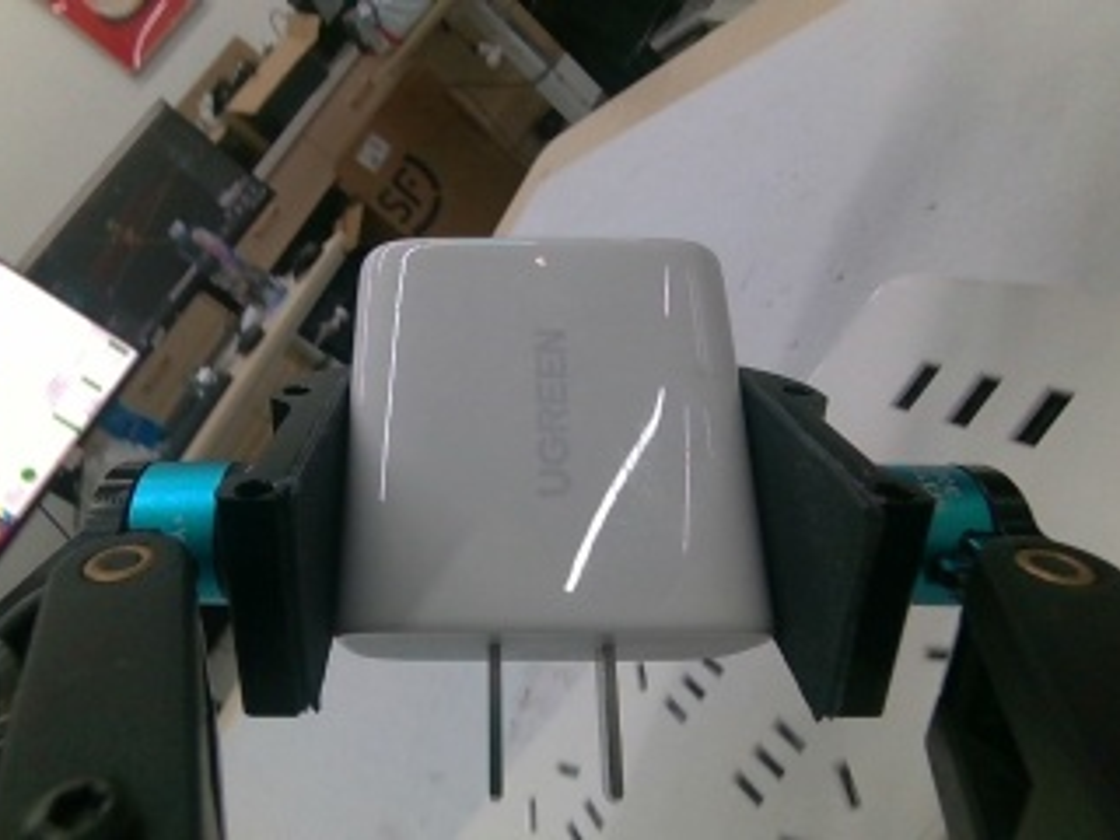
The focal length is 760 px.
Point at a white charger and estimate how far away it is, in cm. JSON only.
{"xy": [551, 533], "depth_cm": 7.3}
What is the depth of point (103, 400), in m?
1.595
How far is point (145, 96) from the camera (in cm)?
293.4
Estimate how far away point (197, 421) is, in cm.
150.1
